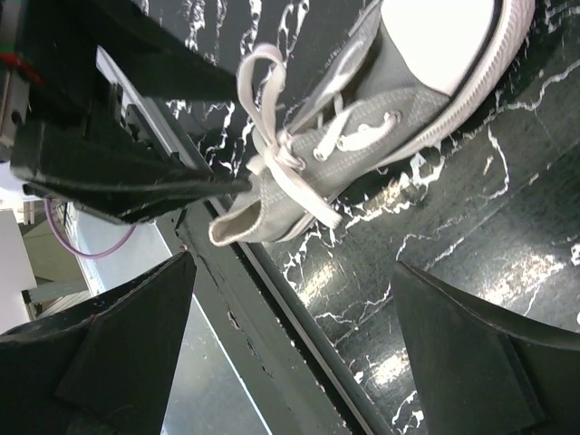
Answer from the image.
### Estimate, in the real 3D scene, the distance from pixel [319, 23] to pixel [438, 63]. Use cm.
13.3 centimeters

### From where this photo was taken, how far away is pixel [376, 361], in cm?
28.8 centimeters

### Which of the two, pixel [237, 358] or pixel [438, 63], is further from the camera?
Pixel [237, 358]

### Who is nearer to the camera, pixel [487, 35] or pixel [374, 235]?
Pixel [487, 35]

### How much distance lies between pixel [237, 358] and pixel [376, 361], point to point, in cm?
20.1 centimeters

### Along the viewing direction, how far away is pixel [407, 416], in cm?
27.5 centimeters

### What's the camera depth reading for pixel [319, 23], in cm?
27.3 centimeters

